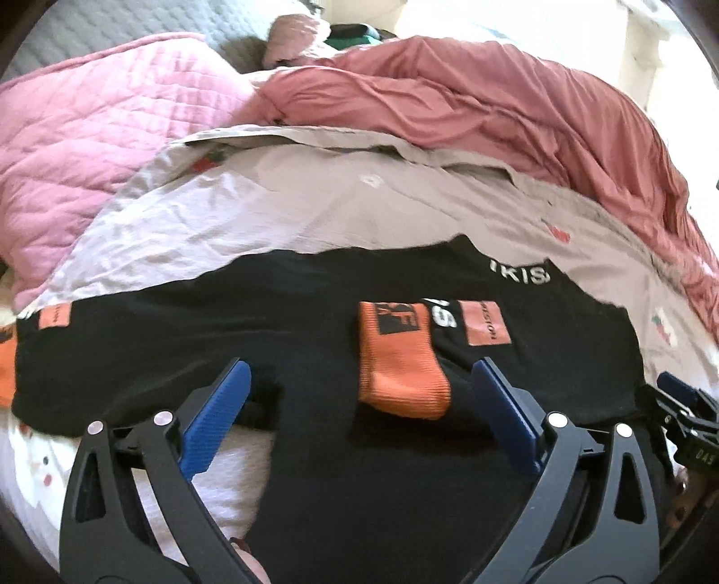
Does the camera see the orange cuff seen at (401,364) at a greater distance than the spot at pixel (522,395)?
Answer:
yes
From the camera's point of view, is the spot at pixel (140,365) or the spot at pixel (580,192) farther away? Answer in a sentence.
Answer:
Seen from the camera, of the spot at pixel (580,192) and the spot at pixel (140,365) the further one is the spot at pixel (580,192).
does the spot at pixel (581,339) sit closer to the lens than the spot at pixel (560,378) does
Answer:
no
Give me the range from the camera to the spot at pixel (207,422). Give it in cm. Answer in a sentence.
Answer:
From the viewpoint of this photo, the spot at pixel (207,422) is 7.1 centimetres away.
Depth reading at the spot at pixel (433,270)? Give it in cm. Answer in a sentence.
Answer:
In camera coordinates, the spot at pixel (433,270) has a depth of 25.5 centimetres.
What's the 3D distance the spot at pixel (581,339) to the orange cuff seen at (401,364)? Give it in cm. Answer in a sentence.
Answer:
In the real scene, the spot at pixel (581,339) and the orange cuff seen at (401,364) are separated by 21.3 centimetres, point to point.
How distant is the spot at pixel (140,365) from the spot at pixel (433,270)? Give it in cm. Answer in a sentence.
Answer:
The spot at pixel (433,270) and the spot at pixel (140,365) are 26.0 centimetres apart.
